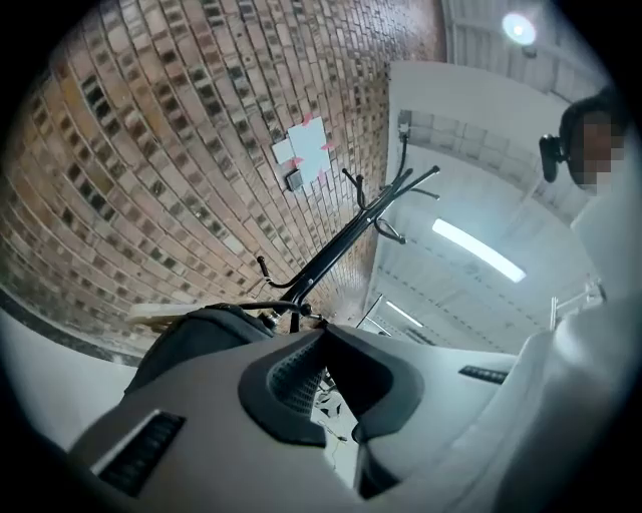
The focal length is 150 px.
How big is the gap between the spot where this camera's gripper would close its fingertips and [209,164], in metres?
0.593

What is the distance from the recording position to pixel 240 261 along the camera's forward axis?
0.690 meters

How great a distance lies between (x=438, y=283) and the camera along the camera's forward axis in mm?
2286

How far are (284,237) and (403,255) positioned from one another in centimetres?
244.7

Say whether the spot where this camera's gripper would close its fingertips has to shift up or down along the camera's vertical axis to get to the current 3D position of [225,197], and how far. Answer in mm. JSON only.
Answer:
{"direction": "up", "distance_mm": 271}

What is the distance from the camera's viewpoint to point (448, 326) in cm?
276.9

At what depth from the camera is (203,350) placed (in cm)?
15.0

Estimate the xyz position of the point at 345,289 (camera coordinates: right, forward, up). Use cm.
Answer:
(36.7, 231.2, -52.5)

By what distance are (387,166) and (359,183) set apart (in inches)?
47.81

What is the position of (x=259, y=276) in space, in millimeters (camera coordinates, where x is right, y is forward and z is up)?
(-364, 837, -119)

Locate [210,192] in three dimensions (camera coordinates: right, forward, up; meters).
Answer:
(-0.395, 0.441, 0.222)

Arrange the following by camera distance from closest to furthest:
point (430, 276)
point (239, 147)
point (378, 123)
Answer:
point (239, 147) < point (378, 123) < point (430, 276)

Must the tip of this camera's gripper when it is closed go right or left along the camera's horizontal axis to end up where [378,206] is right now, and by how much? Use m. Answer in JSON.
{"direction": "right", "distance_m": 0.161}

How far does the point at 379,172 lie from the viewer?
3.933ft

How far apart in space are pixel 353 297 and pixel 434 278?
1.609m

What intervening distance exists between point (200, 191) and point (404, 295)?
4068 millimetres

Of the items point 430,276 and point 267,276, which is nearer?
point 267,276

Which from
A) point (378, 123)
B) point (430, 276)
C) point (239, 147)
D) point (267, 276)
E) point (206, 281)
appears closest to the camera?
point (267, 276)

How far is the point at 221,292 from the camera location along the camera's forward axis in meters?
0.687

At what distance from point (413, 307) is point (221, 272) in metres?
4.174

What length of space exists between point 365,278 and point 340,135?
2.605m

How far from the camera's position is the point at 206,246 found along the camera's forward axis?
1.728 ft

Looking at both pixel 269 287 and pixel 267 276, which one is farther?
pixel 269 287

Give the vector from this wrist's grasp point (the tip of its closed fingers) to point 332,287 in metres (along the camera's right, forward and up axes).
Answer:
(0.121, 1.723, -0.336)

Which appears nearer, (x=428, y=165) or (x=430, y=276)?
(x=428, y=165)

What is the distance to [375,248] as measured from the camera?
2.308 m

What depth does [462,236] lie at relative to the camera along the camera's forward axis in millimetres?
1115
